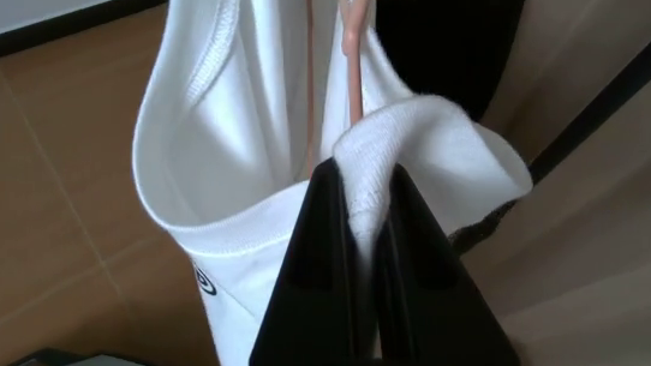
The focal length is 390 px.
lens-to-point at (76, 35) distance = 164.4 centimetres.
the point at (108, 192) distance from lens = 128.1 centimetres.
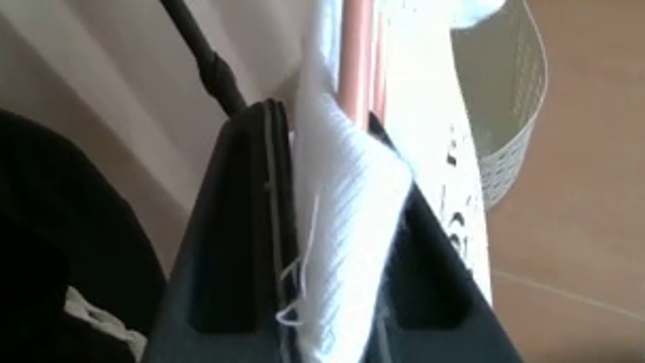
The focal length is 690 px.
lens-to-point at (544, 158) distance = 146.0 centimetres.
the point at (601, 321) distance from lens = 128.5 centimetres.
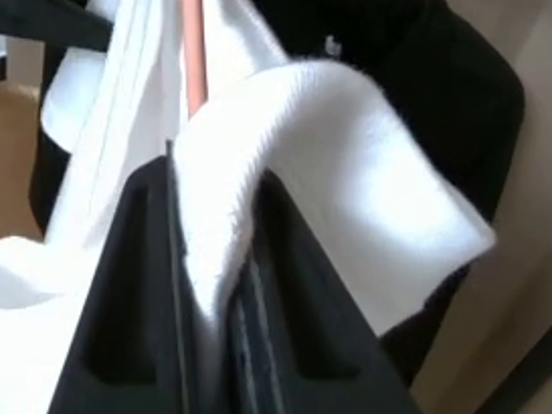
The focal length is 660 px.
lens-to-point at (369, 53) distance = 61.1 centimetres.
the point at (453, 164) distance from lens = 62.0 centimetres.
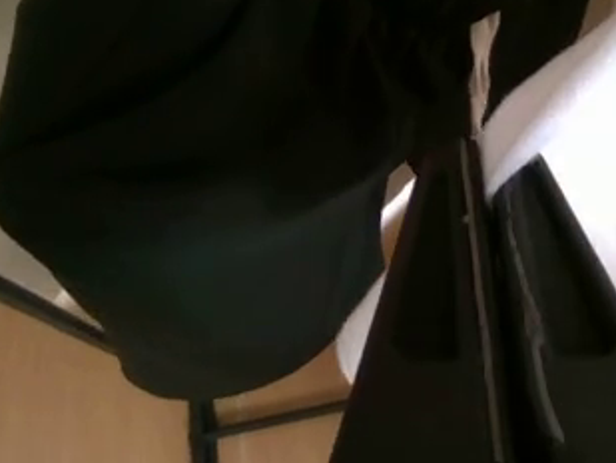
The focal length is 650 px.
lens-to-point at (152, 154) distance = 25.4 centimetres.
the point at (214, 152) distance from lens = 26.8 centimetres.
